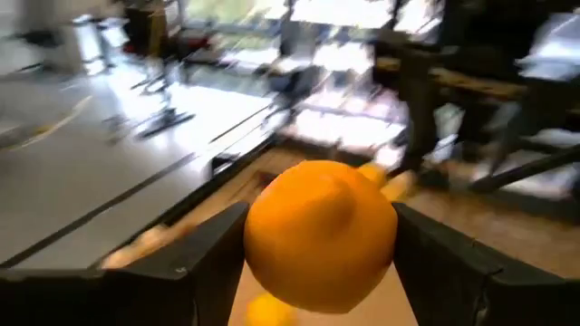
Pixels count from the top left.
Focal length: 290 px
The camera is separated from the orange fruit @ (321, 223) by 0.083 m.
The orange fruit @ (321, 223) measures 0.045 m across.
